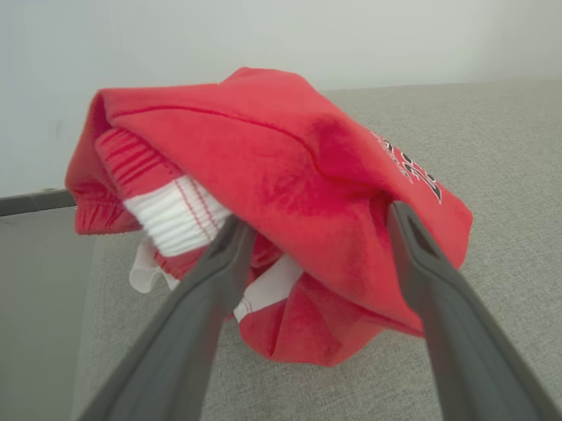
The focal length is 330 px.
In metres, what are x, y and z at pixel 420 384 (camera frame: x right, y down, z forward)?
(0.083, 0.104, 0.187)

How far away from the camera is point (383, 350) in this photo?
202 mm

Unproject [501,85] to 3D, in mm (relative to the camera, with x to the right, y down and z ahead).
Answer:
(334, -190, 491)

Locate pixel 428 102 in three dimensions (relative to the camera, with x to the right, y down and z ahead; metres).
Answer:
(0.195, -0.143, 0.436)

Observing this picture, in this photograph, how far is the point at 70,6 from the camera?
55.4 centimetres

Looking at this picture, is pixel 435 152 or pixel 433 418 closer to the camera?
pixel 433 418

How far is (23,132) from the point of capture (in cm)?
67.4

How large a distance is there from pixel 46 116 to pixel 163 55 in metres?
0.255

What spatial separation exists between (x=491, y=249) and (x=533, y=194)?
9.8 centimetres

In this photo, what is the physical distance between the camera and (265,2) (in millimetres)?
601

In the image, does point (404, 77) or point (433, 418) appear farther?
point (404, 77)

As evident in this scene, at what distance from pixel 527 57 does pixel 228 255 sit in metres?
0.961

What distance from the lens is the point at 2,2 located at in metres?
0.531

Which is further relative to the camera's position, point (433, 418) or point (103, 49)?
point (103, 49)

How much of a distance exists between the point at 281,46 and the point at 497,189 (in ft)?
1.647

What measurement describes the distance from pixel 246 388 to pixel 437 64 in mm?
776

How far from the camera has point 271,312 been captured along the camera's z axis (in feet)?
0.469

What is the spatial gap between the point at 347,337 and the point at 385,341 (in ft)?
0.265

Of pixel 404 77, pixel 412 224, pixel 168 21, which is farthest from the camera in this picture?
pixel 404 77

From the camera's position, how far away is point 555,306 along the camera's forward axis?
0.713ft

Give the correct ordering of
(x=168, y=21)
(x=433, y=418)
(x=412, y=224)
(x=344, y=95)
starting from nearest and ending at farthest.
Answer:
(x=412, y=224)
(x=433, y=418)
(x=344, y=95)
(x=168, y=21)

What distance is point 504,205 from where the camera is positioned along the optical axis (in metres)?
0.287

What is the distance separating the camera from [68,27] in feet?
1.881
